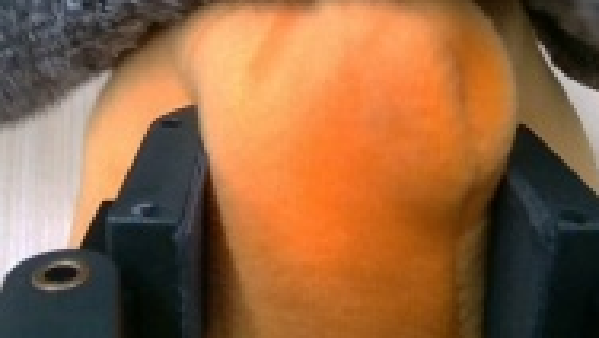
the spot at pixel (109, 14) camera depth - 107 millimetres
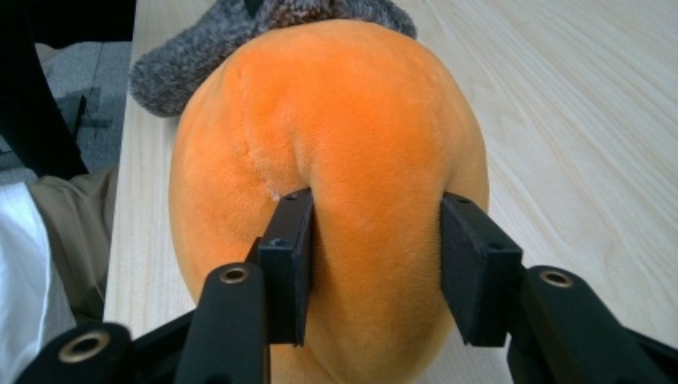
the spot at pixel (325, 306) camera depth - 82 millimetres
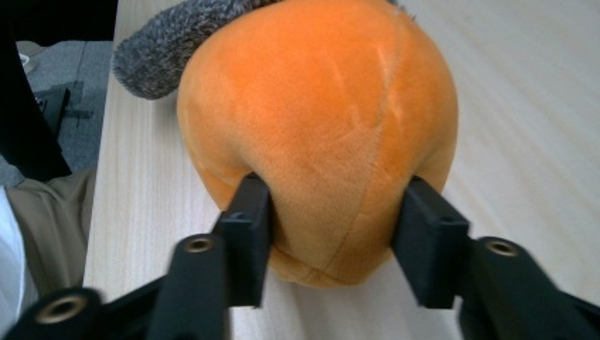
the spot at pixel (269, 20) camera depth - 91 millimetres
